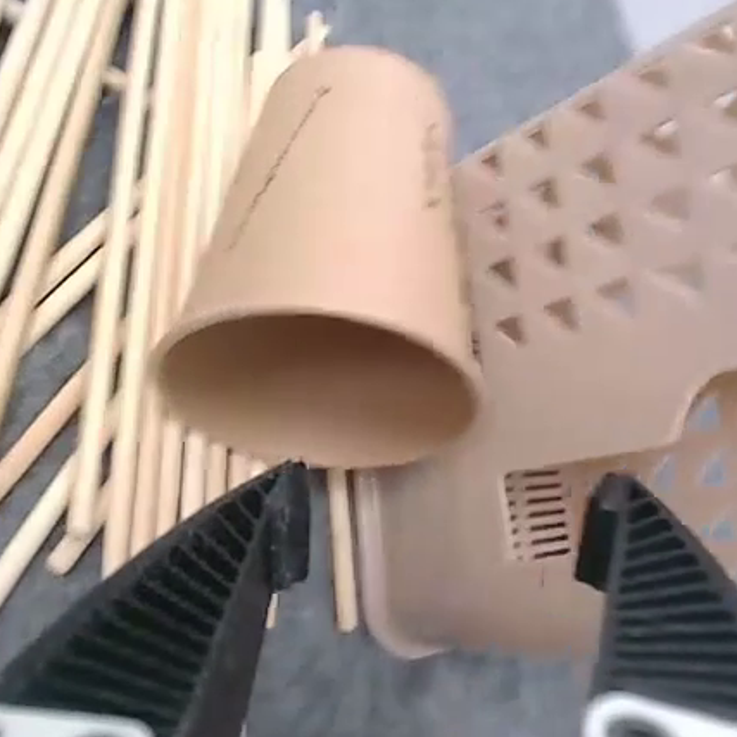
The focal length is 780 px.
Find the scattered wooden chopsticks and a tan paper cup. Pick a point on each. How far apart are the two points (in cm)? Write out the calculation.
Scattered wooden chopsticks: pixel (56, 228), depth ≈ 18.7 cm
Tan paper cup: pixel (327, 261), depth ≈ 15.1 cm
Gap across the image ≈ 6.8 cm
Depth gap = 18.7 - 15.1 = 3.6 cm
Straight-line distance = √(gap across the image² + depth gap²) = √(6.8² + 3.6²) = 7.7 cm
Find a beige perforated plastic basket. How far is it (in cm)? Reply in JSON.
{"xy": [694, 297], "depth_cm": 16.1}
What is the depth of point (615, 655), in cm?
8.6
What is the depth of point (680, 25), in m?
0.43
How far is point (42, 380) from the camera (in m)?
0.18
